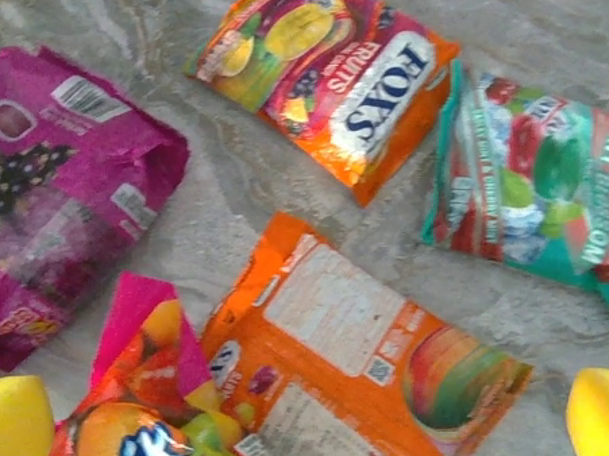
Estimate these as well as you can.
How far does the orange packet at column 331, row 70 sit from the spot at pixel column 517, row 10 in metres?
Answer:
0.172 meters
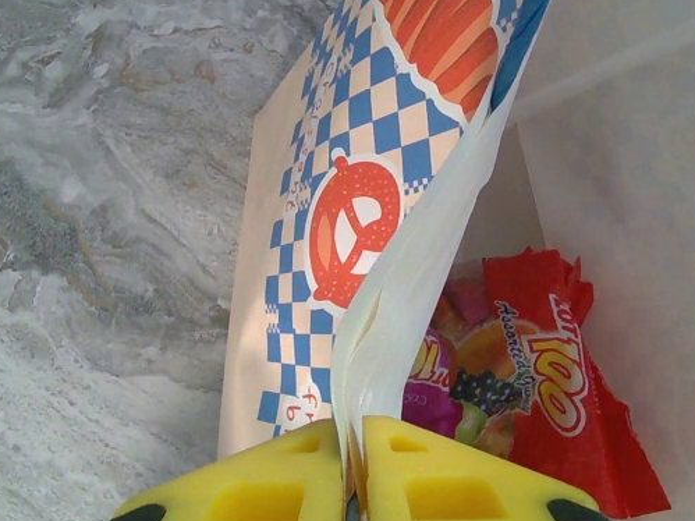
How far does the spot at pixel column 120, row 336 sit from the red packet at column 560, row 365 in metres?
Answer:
0.230 meters
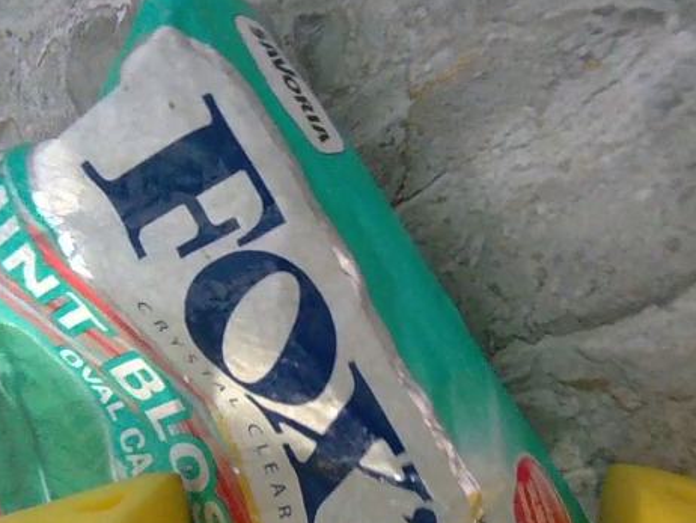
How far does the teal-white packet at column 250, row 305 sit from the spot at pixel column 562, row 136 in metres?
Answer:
0.051 meters
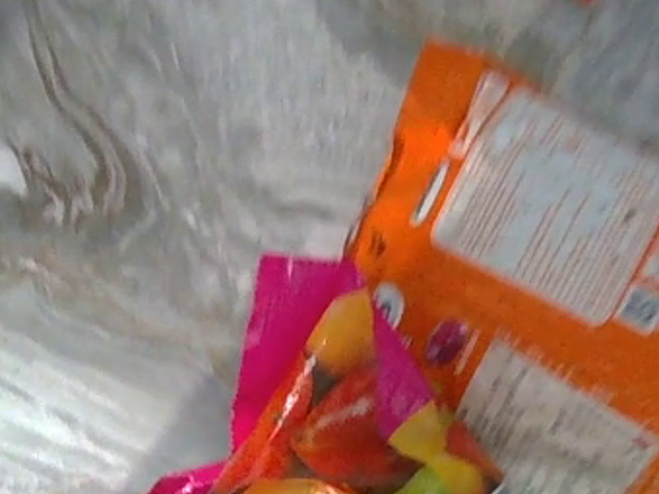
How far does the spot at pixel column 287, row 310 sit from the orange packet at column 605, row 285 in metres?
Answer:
0.096 meters
